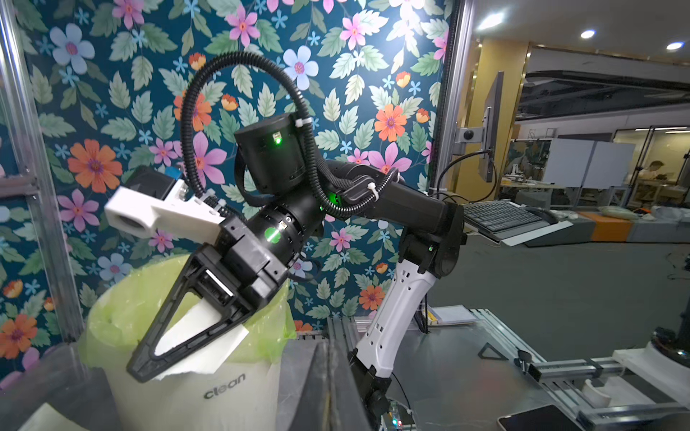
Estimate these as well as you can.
- closer one (the spot at pixel x=154, y=167, the spot at pixel x=372, y=193): the spot at pixel x=372, y=193
- the spot at pixel x=184, y=352 depth (from camera): 17.1 centimeters
- farther from lens, the spot at pixel x=453, y=26 or the spot at pixel x=260, y=415: the spot at pixel x=453, y=26
- estimated depth of the spot at pixel x=160, y=373: 16.7 centimeters
